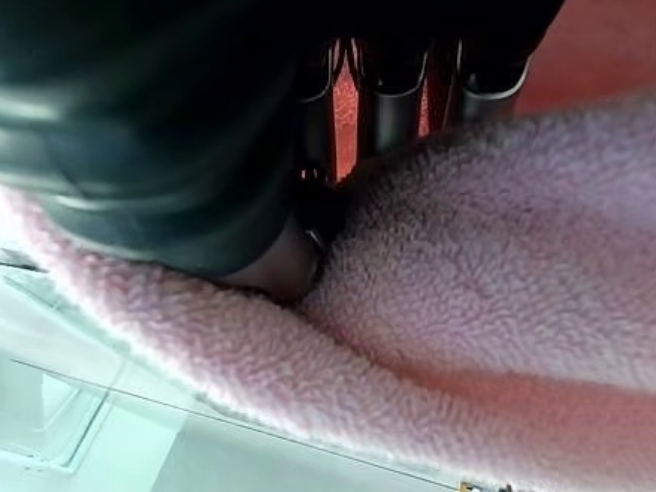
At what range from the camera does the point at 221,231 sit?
79 mm

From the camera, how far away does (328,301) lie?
102 mm

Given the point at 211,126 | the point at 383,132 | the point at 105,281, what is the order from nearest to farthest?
1. the point at 211,126
2. the point at 105,281
3. the point at 383,132

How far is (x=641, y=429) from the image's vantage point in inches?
3.74

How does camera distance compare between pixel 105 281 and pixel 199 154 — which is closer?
pixel 199 154

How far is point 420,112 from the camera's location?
11.4cm

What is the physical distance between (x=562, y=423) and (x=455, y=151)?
0.062 metres

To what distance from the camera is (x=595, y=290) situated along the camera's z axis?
0.095 metres

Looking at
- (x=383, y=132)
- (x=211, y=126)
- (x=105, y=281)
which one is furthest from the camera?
(x=383, y=132)

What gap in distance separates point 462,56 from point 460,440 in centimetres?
7.9

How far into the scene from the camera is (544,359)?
94mm

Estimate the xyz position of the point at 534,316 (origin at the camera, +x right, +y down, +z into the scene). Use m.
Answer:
(0.042, 0.014, 0.093)

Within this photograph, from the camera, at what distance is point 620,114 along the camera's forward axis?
0.096 meters

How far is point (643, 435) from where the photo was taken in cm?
9.5

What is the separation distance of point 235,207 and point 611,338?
0.260 feet

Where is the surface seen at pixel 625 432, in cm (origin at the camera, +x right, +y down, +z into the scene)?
(6.3, 3.9, 9.5)

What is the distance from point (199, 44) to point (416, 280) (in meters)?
0.060

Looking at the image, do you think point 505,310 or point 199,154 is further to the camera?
point 505,310

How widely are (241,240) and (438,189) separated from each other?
45 mm

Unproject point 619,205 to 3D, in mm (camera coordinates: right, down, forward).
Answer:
(59, -8, 95)

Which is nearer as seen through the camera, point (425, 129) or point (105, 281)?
point (105, 281)

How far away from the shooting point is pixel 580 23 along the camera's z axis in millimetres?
158
